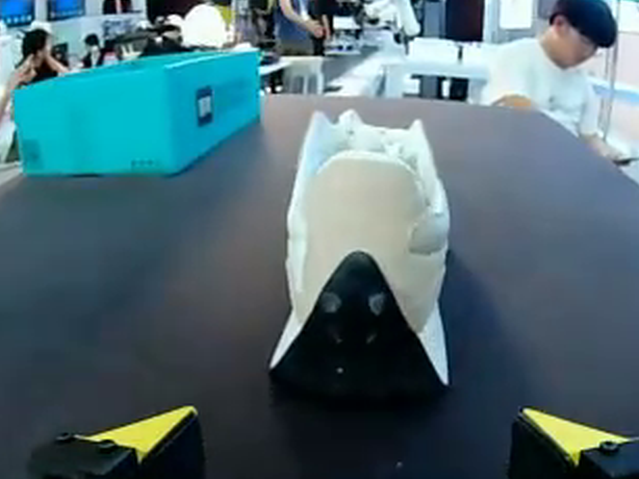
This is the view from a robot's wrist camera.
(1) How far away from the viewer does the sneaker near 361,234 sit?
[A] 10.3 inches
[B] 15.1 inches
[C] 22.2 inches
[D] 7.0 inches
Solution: D
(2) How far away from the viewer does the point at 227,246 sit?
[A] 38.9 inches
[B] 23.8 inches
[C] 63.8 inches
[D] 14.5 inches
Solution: D
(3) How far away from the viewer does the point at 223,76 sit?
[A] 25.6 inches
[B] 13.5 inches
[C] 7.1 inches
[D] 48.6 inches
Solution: A
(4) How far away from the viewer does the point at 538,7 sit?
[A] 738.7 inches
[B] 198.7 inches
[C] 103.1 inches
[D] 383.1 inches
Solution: B
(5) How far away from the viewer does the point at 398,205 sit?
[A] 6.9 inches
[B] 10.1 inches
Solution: A
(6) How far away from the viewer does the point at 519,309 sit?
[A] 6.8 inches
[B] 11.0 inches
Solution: B
